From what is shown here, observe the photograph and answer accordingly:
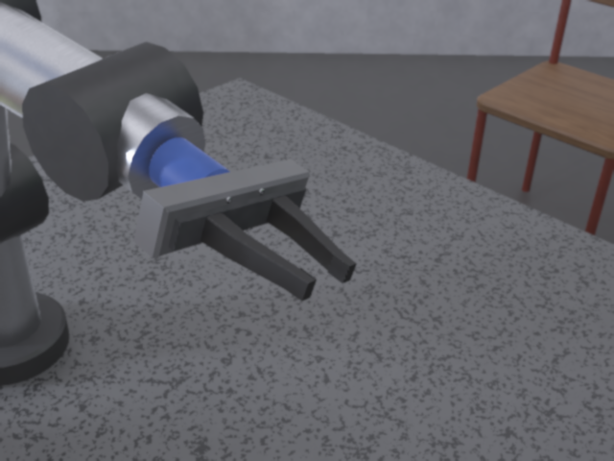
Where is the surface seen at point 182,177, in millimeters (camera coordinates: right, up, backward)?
(-92, 40, -571)

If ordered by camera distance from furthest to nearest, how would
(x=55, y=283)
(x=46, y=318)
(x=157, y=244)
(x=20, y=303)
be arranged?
1. (x=55, y=283)
2. (x=46, y=318)
3. (x=20, y=303)
4. (x=157, y=244)

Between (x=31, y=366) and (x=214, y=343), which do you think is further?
(x=214, y=343)

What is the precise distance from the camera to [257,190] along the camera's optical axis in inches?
22.39

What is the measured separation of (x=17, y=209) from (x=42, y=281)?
249 millimetres

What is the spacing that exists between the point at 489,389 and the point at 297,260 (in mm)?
318

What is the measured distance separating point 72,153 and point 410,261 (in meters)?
0.564

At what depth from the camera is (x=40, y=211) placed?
2.627 ft

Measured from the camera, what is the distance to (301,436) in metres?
0.801

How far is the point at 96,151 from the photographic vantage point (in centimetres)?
58.2

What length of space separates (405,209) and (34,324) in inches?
21.97

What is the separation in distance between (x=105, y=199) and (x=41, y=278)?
19.7 cm

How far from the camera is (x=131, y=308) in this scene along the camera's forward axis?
3.150 feet

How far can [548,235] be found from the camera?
1.111 metres

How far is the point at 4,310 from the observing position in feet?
2.702

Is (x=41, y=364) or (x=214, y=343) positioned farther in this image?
(x=214, y=343)

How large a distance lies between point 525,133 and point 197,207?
103.52 inches

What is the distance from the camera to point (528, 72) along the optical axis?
2295 mm

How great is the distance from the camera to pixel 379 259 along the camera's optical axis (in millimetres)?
1055

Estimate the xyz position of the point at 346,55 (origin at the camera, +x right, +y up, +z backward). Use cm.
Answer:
(18.5, 81.3, -357.4)

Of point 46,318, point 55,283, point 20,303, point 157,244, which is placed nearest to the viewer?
point 157,244

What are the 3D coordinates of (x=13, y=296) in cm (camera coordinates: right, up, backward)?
(-31.4, -7.0, -82.4)
